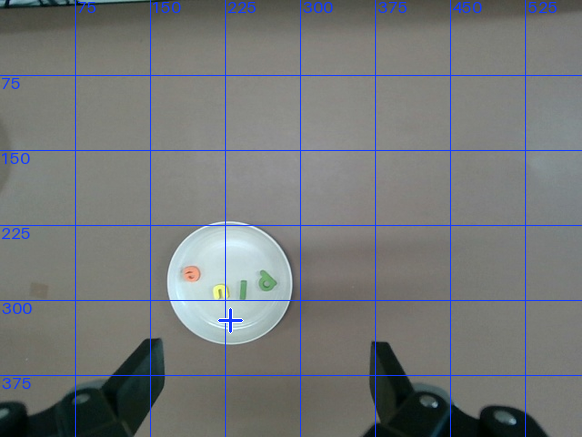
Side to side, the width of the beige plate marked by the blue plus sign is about 20.0 cm.
